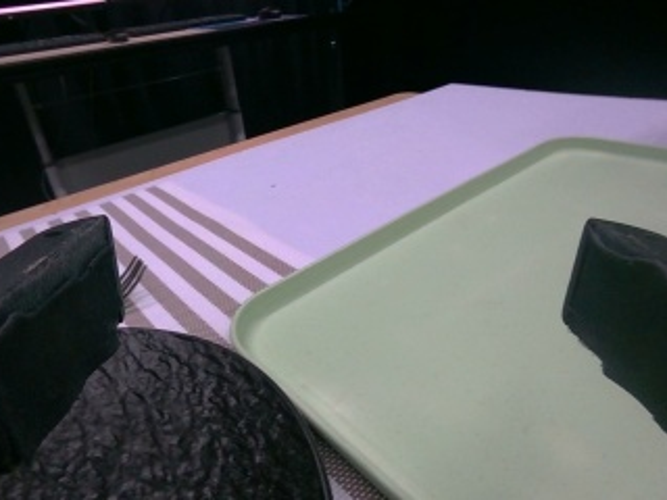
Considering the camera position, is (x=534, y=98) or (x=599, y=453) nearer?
(x=599, y=453)

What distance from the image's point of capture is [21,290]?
61 mm

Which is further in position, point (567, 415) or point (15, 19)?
point (15, 19)

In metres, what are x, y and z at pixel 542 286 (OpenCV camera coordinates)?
(0.113, 0.020, 0.251)

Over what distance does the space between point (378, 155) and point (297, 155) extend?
88 millimetres

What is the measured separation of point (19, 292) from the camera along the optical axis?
0.06 metres

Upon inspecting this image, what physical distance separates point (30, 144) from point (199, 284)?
1.56 m

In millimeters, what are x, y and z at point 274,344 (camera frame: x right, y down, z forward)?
(-30, 47, 223)

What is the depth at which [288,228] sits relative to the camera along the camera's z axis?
1.120ft

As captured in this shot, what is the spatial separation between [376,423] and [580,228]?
206 millimetres

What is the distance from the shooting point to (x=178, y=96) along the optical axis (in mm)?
1671

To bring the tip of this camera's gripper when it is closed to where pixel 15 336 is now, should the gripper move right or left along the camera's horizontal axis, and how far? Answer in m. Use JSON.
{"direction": "left", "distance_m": 0.047}

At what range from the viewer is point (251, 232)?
33.9 cm

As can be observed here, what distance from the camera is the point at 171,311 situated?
258 mm

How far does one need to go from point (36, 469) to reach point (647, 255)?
0.647ft

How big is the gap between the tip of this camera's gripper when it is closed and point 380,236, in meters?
0.18

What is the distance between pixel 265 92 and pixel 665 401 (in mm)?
1694

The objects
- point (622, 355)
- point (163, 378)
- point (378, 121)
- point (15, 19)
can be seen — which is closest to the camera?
point (622, 355)

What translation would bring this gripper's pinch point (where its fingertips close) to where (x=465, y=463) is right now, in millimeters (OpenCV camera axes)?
(43, 74, 51)

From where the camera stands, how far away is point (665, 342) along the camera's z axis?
6.6 centimetres

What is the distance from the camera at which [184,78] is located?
1.65 m

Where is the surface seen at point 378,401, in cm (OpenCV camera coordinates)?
(1.8, 6.3, 18.9)

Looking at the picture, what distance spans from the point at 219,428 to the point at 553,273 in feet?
0.65

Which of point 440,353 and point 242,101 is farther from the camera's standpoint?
point 242,101

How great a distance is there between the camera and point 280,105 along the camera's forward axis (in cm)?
165.7

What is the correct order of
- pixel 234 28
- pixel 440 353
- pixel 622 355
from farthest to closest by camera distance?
pixel 234 28 → pixel 440 353 → pixel 622 355

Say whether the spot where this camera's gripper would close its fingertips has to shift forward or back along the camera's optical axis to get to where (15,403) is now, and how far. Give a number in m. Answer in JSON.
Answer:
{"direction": "back", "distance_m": 0.054}
